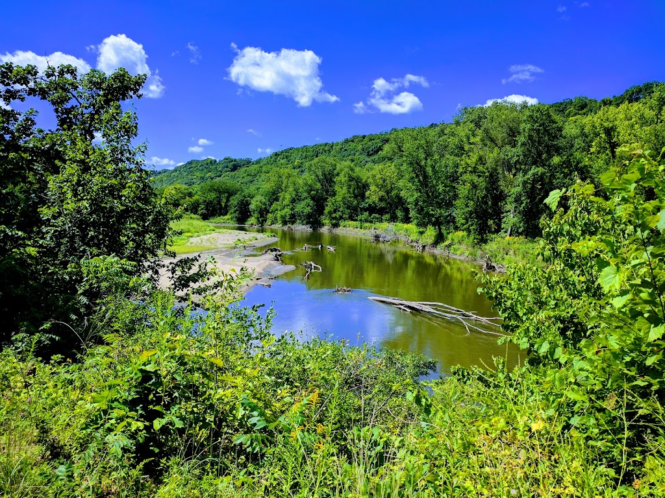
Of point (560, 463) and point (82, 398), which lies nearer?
point (560, 463)

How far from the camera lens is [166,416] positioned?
296 cm

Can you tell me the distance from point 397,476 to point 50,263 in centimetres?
863

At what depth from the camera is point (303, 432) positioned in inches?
121

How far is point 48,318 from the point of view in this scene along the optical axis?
22.7ft

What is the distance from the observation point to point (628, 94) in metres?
64.9

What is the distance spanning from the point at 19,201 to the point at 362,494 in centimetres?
931

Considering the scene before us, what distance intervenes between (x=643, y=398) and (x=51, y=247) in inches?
397

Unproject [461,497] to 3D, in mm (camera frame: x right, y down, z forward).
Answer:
(869, 1678, 2377)

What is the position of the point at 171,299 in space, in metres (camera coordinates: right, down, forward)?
(-2.54, 0.80, 5.56)

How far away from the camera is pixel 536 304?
5711 millimetres

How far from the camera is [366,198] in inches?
2945

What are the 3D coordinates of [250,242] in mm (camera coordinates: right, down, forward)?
(-10917, -820, 46875)

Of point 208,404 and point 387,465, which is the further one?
point 208,404

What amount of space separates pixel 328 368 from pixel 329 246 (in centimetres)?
3844

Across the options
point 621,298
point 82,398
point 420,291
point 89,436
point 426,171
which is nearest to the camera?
point 621,298

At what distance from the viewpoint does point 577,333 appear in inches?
199

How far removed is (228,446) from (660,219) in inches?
160

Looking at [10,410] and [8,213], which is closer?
[10,410]

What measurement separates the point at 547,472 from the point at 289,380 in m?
4.30

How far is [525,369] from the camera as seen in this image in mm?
5520

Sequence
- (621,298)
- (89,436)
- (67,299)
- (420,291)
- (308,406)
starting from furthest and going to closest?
(420,291)
(67,299)
(308,406)
(89,436)
(621,298)

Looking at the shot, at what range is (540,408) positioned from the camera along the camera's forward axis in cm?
315
